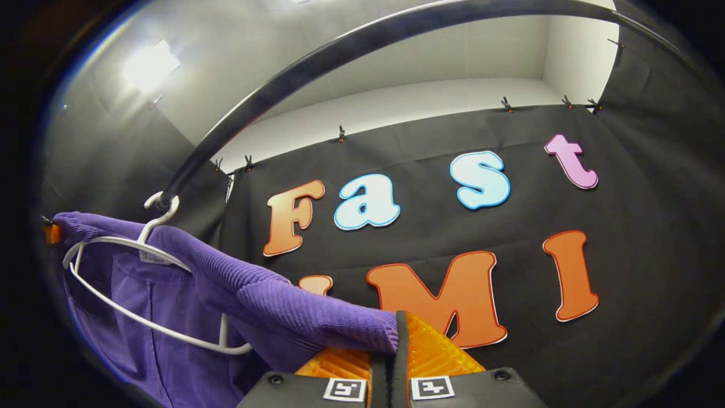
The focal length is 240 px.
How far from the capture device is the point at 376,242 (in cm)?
67.1

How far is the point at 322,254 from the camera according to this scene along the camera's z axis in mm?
702

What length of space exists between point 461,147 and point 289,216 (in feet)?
2.12

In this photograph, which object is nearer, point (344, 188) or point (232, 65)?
point (344, 188)

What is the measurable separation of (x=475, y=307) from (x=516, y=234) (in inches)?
9.94

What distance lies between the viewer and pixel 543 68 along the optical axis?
1.27m

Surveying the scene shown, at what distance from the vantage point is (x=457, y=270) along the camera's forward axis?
22.04 inches

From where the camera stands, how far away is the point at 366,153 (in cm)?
84.0

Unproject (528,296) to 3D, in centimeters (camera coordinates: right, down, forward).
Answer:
(43.1, 27.5, 46.7)

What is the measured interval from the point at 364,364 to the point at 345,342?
1.4cm

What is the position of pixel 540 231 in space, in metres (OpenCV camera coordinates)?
(0.491, 0.085, 0.521)

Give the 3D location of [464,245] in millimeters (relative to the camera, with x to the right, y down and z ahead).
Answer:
(271, 124, 581)

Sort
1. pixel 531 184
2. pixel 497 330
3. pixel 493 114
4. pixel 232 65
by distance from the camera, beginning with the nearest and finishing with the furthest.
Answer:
pixel 497 330 → pixel 531 184 → pixel 493 114 → pixel 232 65

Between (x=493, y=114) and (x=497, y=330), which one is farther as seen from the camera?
(x=493, y=114)

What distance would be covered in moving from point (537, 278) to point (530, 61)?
6.486ft

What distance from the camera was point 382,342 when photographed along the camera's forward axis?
0.08 m

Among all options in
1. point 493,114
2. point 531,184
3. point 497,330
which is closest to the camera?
point 497,330

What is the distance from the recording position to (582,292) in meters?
0.40

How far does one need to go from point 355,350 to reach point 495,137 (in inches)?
33.03

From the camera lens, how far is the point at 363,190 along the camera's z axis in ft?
2.55

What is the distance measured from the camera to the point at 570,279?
0.43 meters

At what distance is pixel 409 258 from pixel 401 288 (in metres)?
0.10
